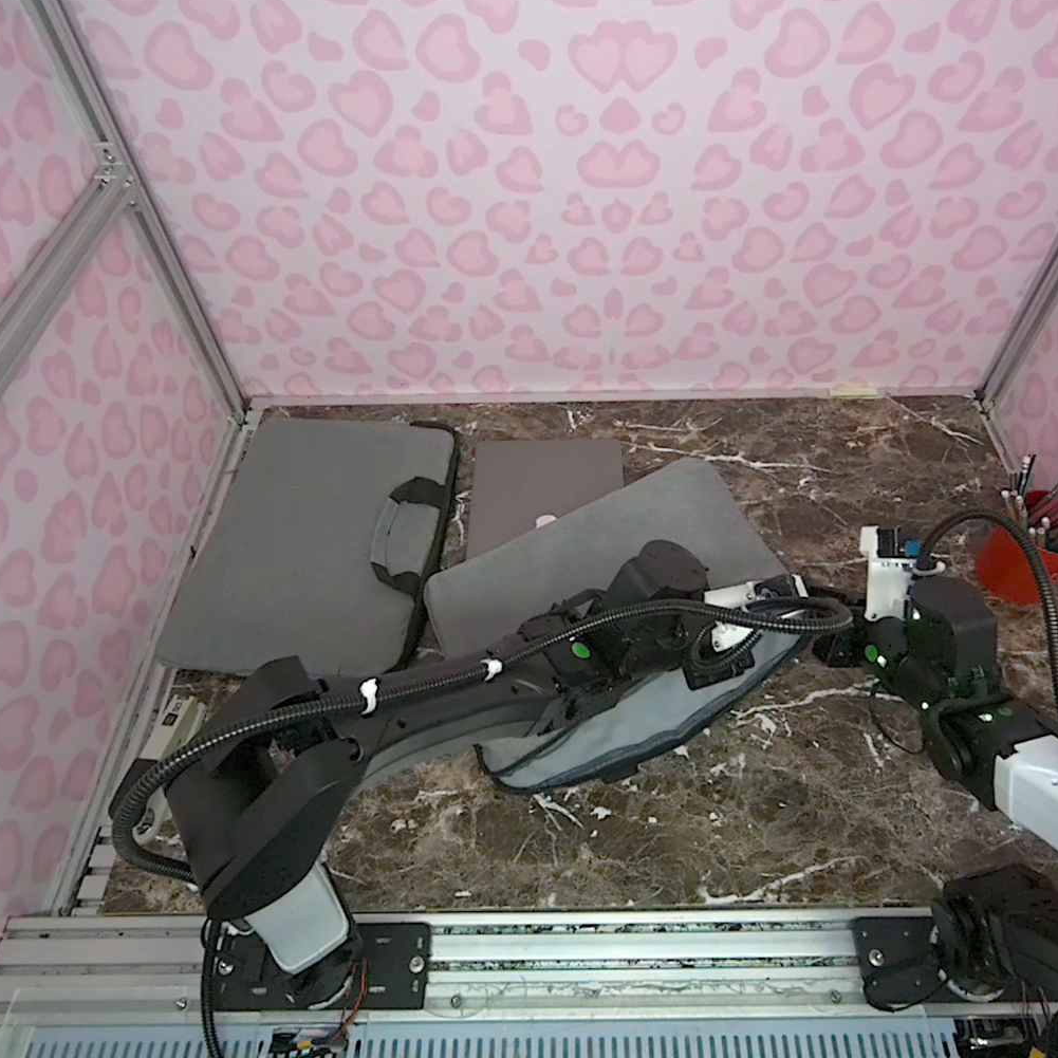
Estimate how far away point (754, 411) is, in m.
1.226
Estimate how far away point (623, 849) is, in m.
0.823
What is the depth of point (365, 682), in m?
0.477
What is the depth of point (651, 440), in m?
1.189
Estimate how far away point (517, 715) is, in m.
0.553
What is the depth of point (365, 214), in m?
1.035
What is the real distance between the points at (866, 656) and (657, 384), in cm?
61.9
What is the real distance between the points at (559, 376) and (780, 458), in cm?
36.1
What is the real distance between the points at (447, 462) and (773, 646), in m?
0.521
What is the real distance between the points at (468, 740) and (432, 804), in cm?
37.0
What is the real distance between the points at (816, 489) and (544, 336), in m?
0.456
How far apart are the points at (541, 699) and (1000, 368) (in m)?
0.990
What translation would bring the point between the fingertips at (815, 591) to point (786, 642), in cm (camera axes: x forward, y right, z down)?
-2.4, -3.8, 5.0
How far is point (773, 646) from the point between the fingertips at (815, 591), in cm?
7.8
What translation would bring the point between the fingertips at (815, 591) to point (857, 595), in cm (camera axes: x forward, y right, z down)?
-7.8, 1.8, -0.8
